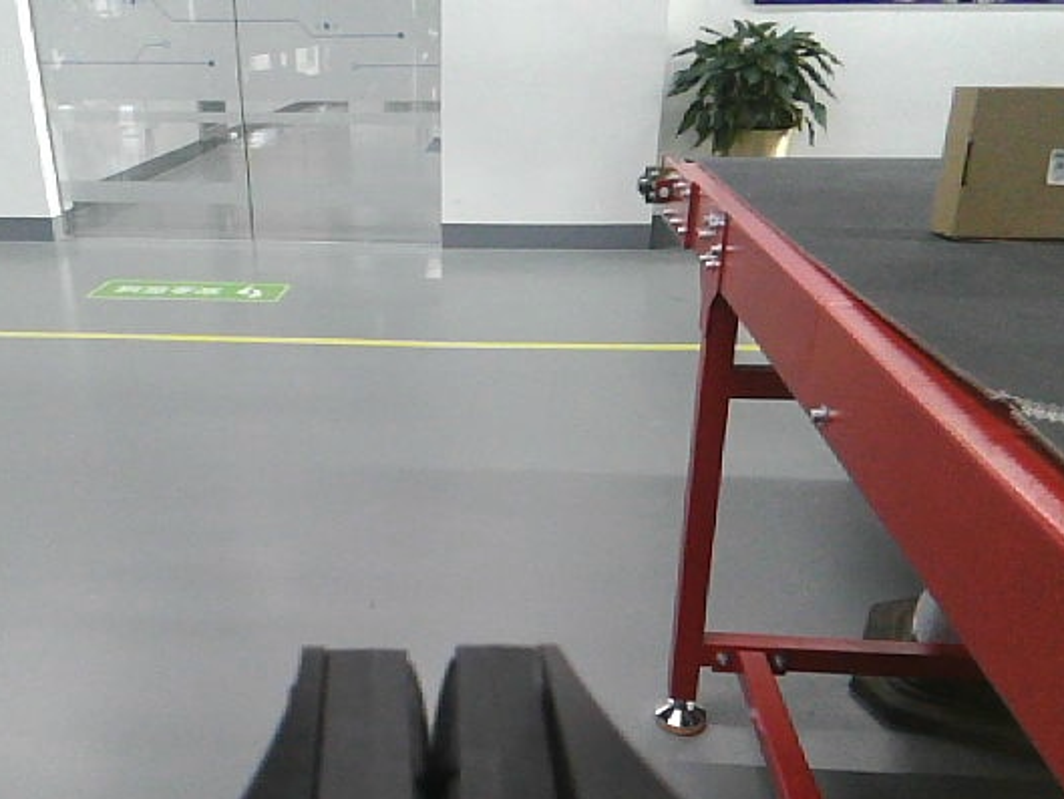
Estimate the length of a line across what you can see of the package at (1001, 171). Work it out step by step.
Actual size ≈ 15.6 cm
Edge pixels: (1001, 87), (1001, 238)
Size in pixels = 238 - 87 = 151 px
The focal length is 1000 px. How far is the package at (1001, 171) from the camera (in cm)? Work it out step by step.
Distance from the camera = focal length · actual size / size in pixels = 1000 · 15.6 / 151 = 103.3 cm
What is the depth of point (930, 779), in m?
1.429
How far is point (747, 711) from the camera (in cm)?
155.5
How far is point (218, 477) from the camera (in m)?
2.320
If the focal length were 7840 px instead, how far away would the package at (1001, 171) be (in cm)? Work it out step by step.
Distance from the camera = focal length · actual size / size in pixels = 7840 · 15.6 / 151 = 810.0 cm
